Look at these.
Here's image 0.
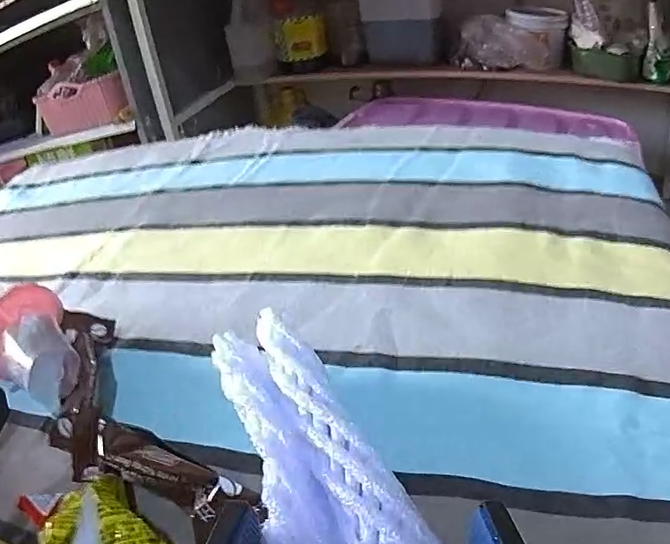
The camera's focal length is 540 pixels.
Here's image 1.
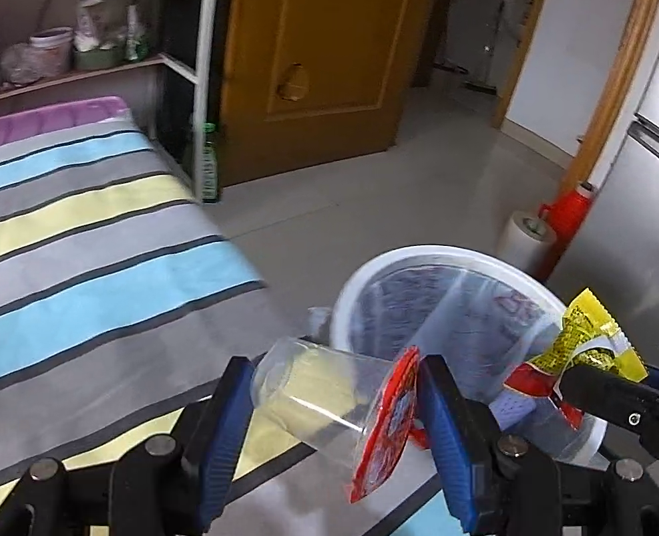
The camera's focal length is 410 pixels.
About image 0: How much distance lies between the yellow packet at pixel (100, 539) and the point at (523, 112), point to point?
approx 40.2 inches

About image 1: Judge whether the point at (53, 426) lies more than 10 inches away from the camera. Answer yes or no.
No

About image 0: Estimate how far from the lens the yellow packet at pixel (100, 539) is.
Approximately 4.9 inches.

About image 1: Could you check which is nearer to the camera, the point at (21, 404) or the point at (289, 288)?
It's the point at (21, 404).

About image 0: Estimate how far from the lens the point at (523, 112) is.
About 38.2 inches.

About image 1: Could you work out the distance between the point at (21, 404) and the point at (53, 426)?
About 0.9 inches, straight-line.

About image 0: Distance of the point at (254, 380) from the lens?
6.3 inches.

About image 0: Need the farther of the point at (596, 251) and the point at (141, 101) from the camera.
The more distant is the point at (141, 101).

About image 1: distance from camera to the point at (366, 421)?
The point at (366, 421) sits about 4.0 inches away.

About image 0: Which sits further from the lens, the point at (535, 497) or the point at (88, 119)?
The point at (88, 119) is more distant.

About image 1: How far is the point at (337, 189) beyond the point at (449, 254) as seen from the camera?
It's 38.9 inches deeper.

